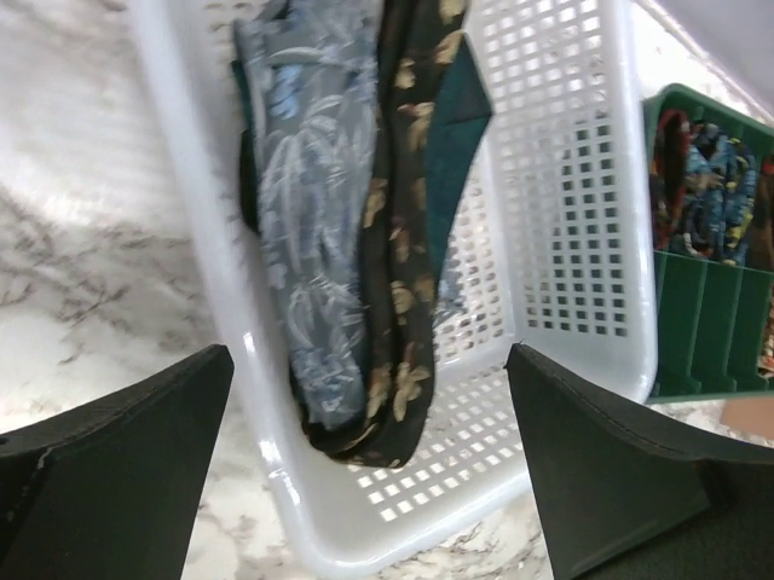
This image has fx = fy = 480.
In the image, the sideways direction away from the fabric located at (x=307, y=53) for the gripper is right.
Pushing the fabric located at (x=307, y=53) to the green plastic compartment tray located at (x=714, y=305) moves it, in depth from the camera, farther
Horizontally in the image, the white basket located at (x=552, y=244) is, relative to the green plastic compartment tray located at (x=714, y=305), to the left.
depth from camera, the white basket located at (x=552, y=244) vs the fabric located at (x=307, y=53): farther
